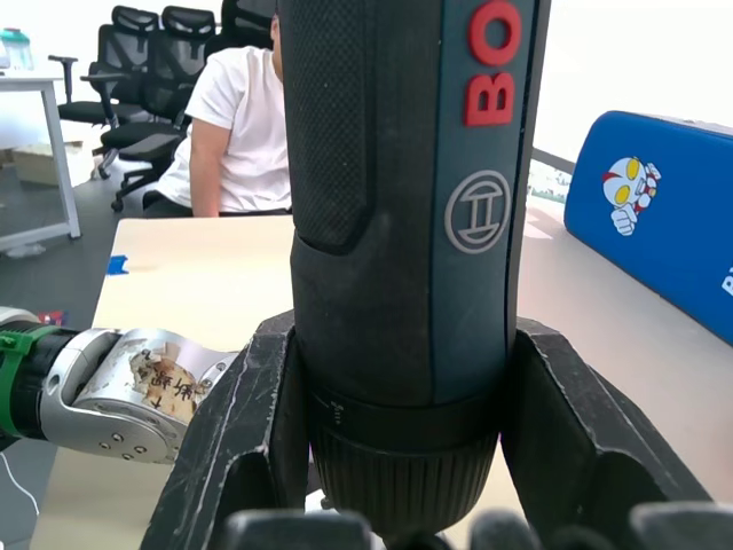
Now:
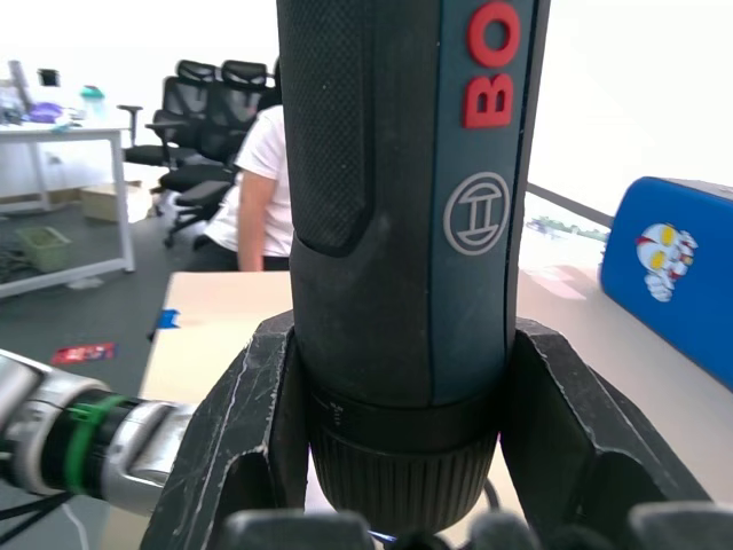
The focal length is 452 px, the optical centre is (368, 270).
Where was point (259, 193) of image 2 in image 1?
[212, 144]
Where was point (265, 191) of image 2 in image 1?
[219, 143]
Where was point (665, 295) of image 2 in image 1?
[630, 228]
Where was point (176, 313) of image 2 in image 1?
[126, 259]
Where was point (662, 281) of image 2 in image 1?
[627, 215]
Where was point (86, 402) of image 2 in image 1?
[13, 331]
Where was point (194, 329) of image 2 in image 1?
[145, 274]
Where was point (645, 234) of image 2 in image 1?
[611, 169]
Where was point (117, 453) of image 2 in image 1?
[55, 384]
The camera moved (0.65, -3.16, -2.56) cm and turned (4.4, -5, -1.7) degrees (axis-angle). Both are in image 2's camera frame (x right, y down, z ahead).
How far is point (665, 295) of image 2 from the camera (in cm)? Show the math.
Match in image 1: (630, 228)
Lens distortion: small
Corrected for the turn = (630, 228) rotated by (-4.4, 5, 1.7) degrees = (685, 270)
Disparity in y = 270 - 295 = -25 px
Pixels from centre = 270 - 270 = 0 px
Depth = (focal length * move down - pixels from centre * move ahead) / disparity = (452 * (-3.16) - 0 * (-2.56)) / (-25) = (-1428.32 - 0) / (-25) = -1428.32 / (-25) = 57.1 cm
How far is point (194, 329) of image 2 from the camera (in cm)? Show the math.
Match in image 1: (145, 274)
Lens distortion: small
Corrected for the turn = (145, 274) rotated by (-4.4, 5, 1.7) degrees = (191, 302)
Disparity in y = 302 - 329 = -27 px
Pixels from centre = 302 - 270 = 32 px
Depth = (focal length * move down - pixels from centre * move ahead) / disparity = (452 * (-3.16) - 32 * (-2.56)) / (-27) = (-1428.32 - (-81.92)) / (-27) = -1346.4 / (-27) = 49.9 cm
